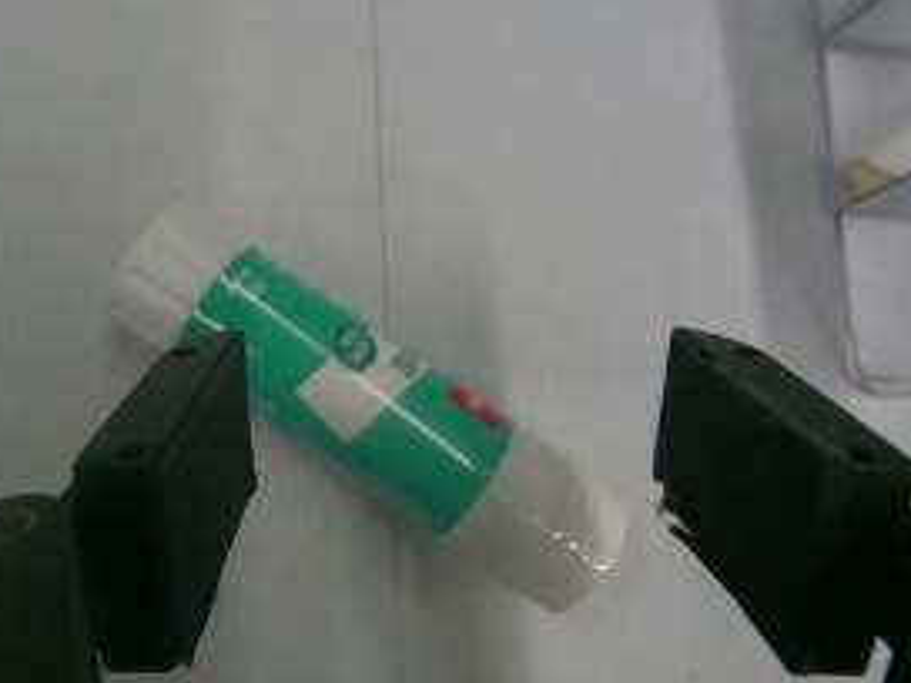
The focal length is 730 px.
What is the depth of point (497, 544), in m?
0.123
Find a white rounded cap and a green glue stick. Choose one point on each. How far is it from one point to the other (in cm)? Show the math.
White rounded cap: pixel (540, 530), depth ≈ 12.1 cm
Green glue stick: pixel (346, 386), depth ≈ 11.9 cm
Gap in the image plane ≈ 4.0 cm
Depth gap = 12.1 − 11.9 = 0.2 cm
Straight-line distance = √(gap in the image plane² + depth gap²) = √(4.0² + 0.2²) = 4.0 cm
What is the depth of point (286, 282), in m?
0.123
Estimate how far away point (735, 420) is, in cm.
8.3
